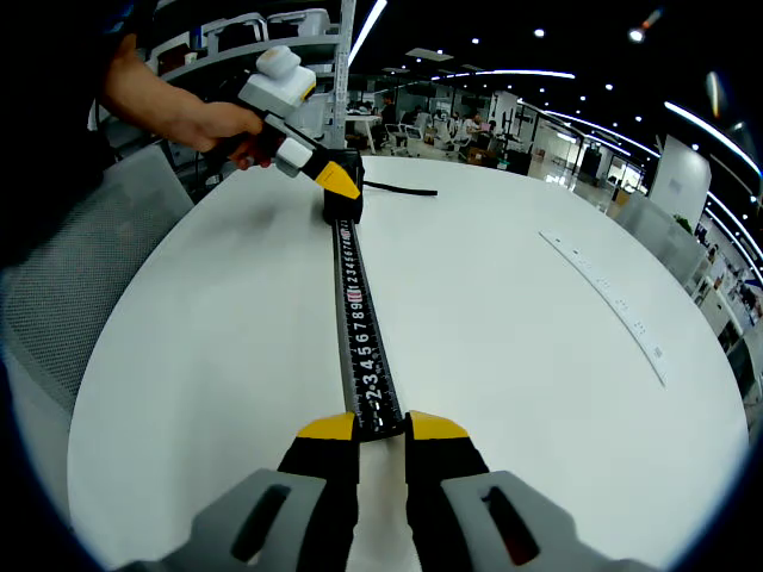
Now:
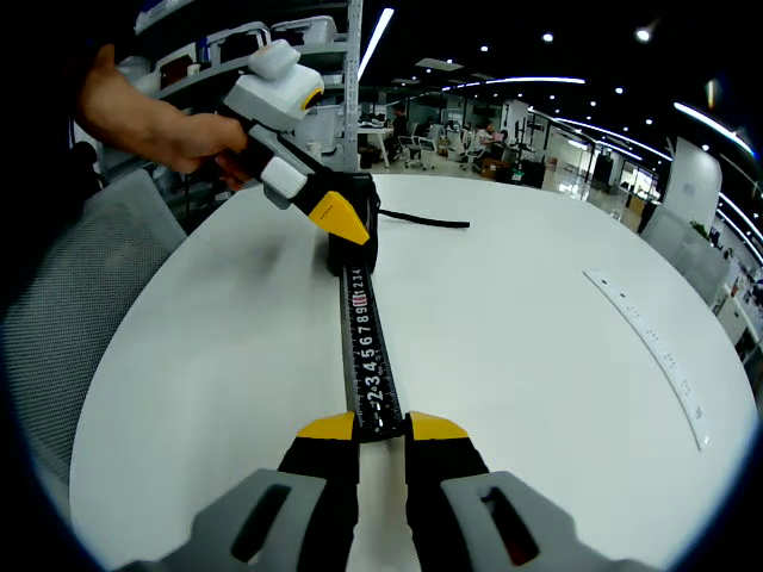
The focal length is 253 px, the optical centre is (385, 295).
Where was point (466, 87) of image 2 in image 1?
[456, 77]
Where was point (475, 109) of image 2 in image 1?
[463, 99]
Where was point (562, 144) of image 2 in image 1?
[550, 137]
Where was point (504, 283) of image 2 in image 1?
[463, 235]
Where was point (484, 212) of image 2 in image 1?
[455, 187]
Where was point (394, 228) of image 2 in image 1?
[374, 196]
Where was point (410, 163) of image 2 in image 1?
[396, 151]
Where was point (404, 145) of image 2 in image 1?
[391, 133]
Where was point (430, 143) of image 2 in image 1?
[417, 131]
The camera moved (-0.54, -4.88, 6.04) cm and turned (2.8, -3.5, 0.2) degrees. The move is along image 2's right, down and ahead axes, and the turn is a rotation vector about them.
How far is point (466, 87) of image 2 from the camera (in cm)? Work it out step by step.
Same point in image 1: (456, 77)
Lens distortion: too large to triangulate
Depth by eye ≈ 423.0 cm
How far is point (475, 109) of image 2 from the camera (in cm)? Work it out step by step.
Same point in image 1: (463, 99)
Lens distortion: too large to triangulate
Depth by eye ≈ 449.0 cm
